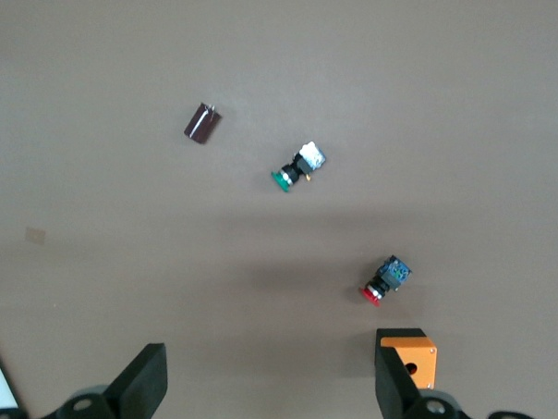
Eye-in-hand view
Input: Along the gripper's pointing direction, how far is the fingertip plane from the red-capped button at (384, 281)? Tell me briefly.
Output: Around 38.0 cm forward.
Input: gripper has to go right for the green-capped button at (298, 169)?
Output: Yep
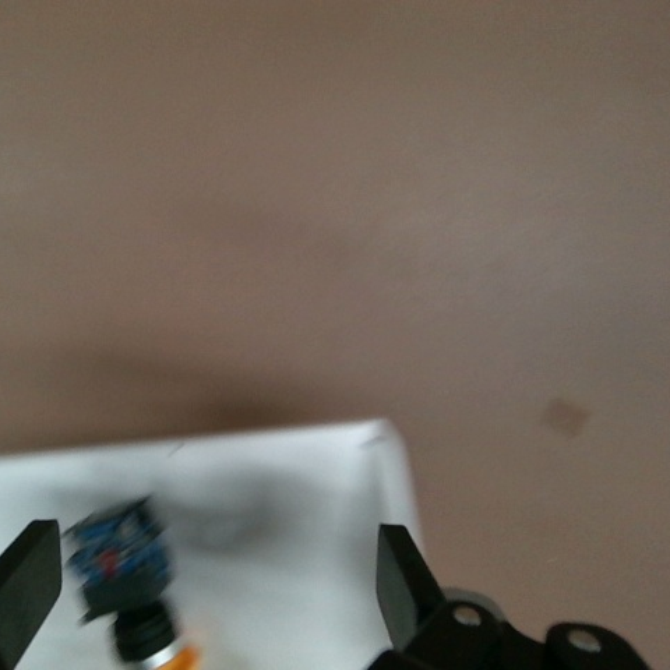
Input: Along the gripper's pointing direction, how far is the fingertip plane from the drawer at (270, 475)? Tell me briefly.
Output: Around 10.2 cm forward.
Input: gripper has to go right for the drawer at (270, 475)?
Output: Yep
